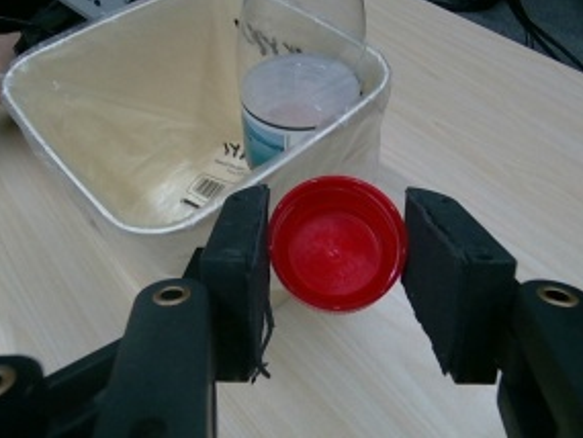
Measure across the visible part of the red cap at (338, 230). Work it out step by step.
Real span ~ 2.7 cm
Endpoints: (338, 177), (338, 310)
Span in pixels = 310 - 177 = 133 px
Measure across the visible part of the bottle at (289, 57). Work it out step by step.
Real span ~ 5.7 cm
Endpoints: (238, 57), (361, 57)
Span in pixels = 361 - 238 = 123 px
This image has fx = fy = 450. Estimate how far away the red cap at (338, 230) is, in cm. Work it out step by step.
Depth = focal length * real span / span in pixels = 450 * 2.7 / 133 = 9.1 cm
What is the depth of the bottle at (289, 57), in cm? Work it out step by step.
Depth = focal length * real span / span in pixels = 450 * 5.7 / 123 = 20.9 cm
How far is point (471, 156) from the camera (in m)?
0.38
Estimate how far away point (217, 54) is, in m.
0.32
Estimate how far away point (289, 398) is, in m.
0.26
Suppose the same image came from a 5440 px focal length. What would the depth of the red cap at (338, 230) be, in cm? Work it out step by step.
Depth = focal length * real span / span in pixels = 5440 * 2.7 / 133 = 110.4 cm
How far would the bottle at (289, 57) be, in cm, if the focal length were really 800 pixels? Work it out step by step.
Depth = focal length * real span / span in pixels = 800 * 5.7 / 123 = 37.1 cm
